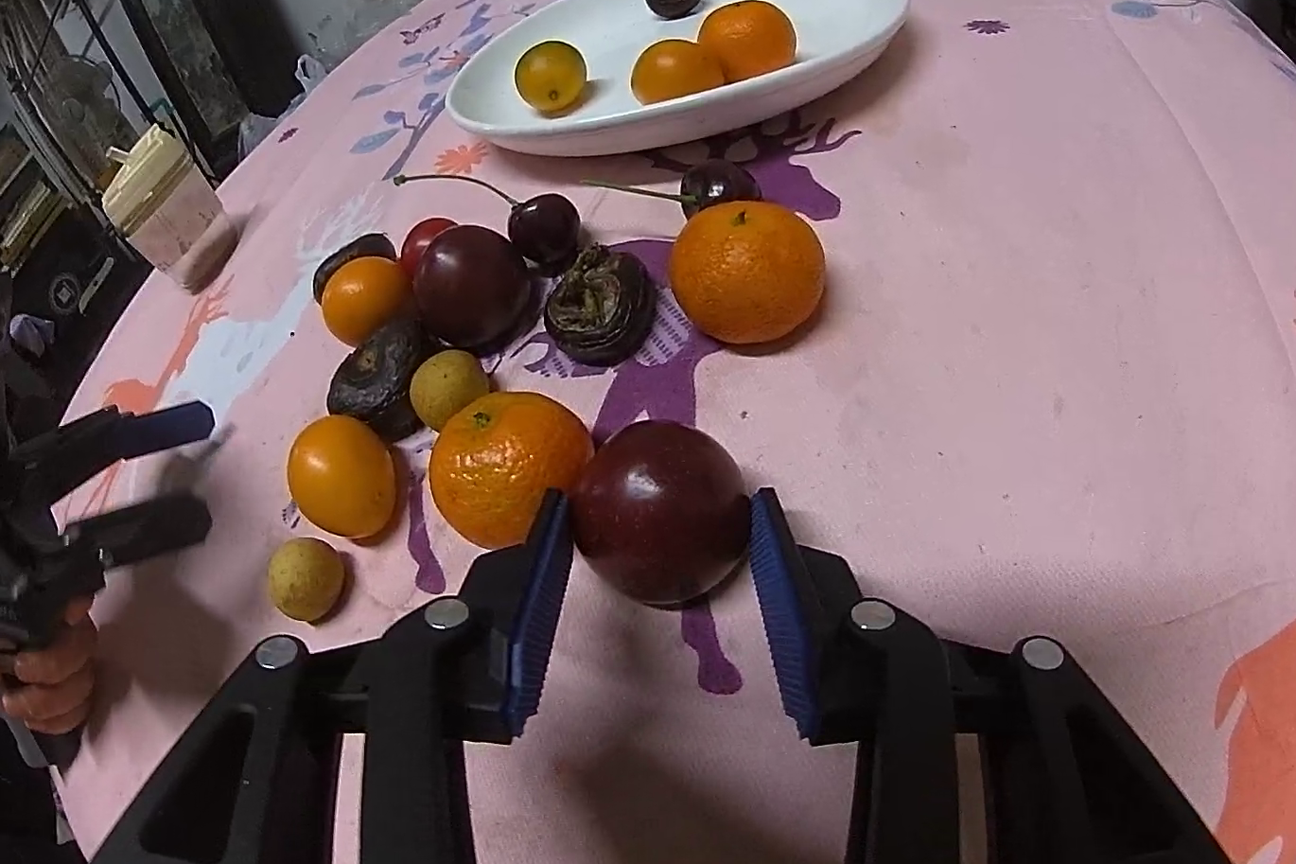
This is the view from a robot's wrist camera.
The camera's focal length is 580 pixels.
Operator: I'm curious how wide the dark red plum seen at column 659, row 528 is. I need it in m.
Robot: Roughly 0.037 m.
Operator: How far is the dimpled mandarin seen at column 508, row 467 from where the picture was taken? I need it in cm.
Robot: Roughly 12.8 cm.
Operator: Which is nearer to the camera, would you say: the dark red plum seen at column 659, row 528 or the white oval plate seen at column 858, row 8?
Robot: The dark red plum.
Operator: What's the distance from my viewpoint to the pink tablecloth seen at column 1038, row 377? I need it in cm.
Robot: Roughly 12.8 cm.
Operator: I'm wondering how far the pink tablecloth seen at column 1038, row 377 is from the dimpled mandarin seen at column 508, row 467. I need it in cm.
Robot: Roughly 13.3 cm.
